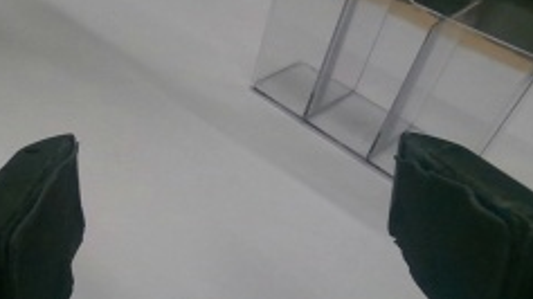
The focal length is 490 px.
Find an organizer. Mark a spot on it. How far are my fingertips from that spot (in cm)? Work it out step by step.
Where the fingertips would meet: pixel (233, 163), depth ≈ 11.2 cm
Organizer: pixel (419, 28), depth ≈ 21.1 cm
Forward = object depth − fingertip depth = 21.1 − 11.2 = 9.9 cm
Right of the fingertips ≈ 8.8 cm
Down from the fingertips ≈ -5.3 cm
Distance = √(forward² + right² + down²) = √(9.9² + 8.8² + (-5.3)²) = 14.3 cm
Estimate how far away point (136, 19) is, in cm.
34.3
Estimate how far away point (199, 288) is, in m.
0.183
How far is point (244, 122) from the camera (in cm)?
26.9
